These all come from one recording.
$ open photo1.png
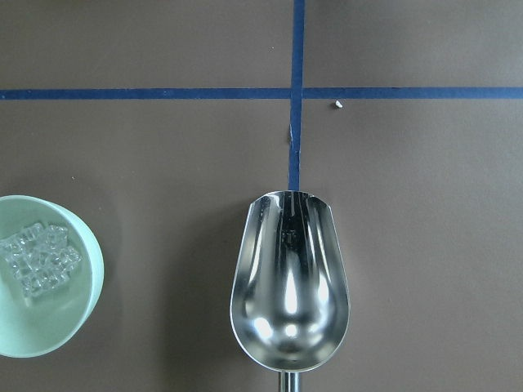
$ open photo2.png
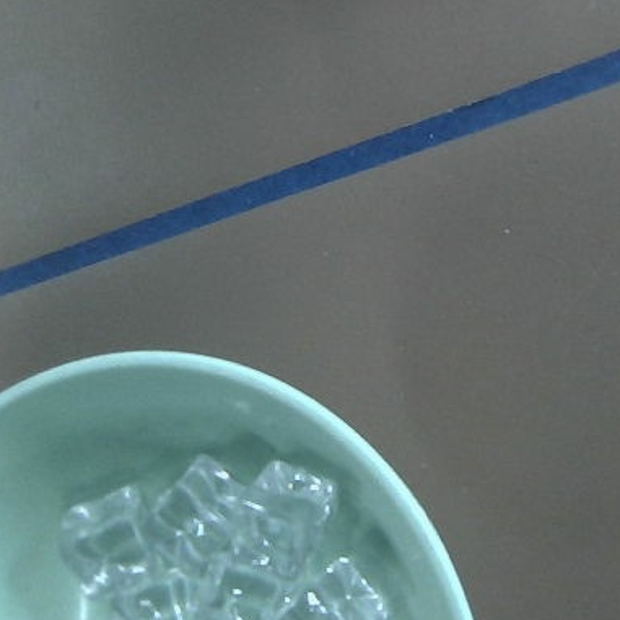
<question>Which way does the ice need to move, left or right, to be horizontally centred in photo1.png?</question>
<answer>right</answer>
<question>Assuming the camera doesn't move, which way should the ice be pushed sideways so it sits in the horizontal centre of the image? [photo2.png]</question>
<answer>right</answer>
